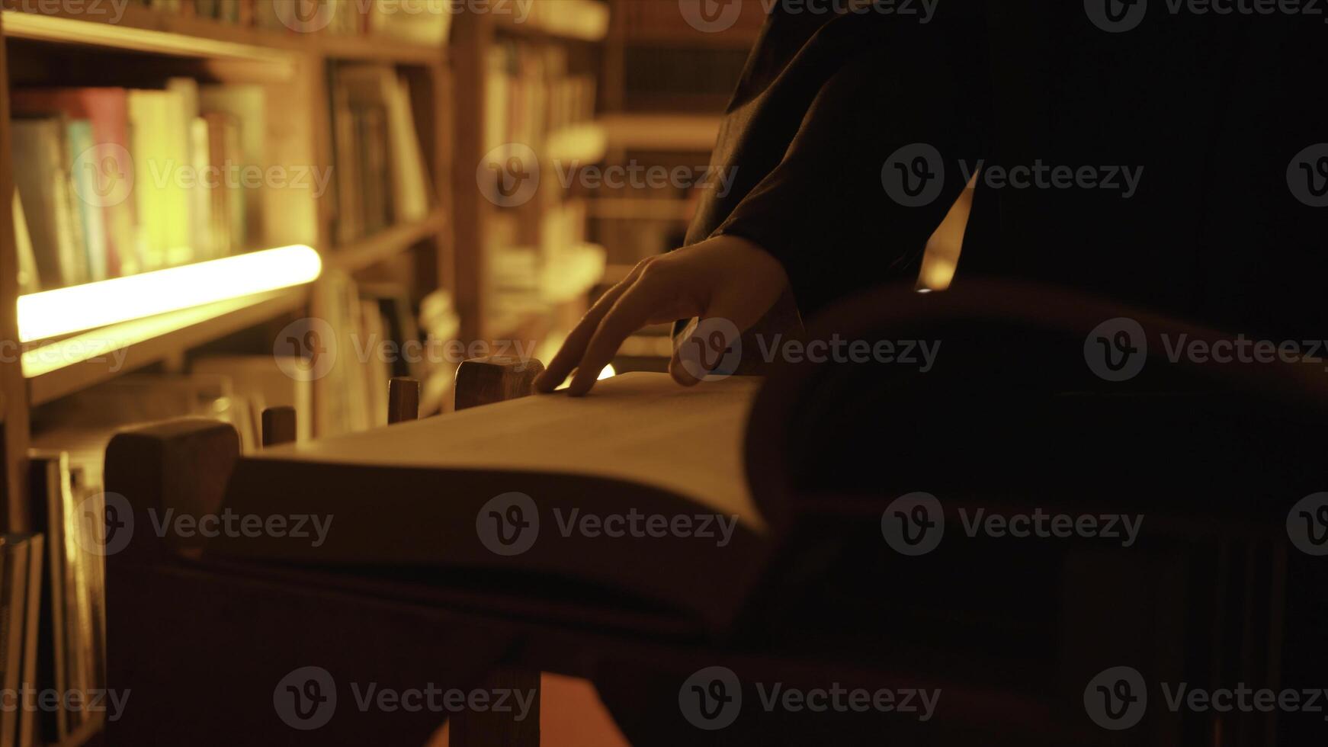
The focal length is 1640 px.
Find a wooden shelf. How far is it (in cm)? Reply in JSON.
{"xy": [145, 342], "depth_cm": 217.9}
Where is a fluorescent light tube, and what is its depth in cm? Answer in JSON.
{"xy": [162, 291], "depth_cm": 209.6}
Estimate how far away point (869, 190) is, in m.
1.442
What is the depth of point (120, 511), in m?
1.262
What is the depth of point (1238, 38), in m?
1.397
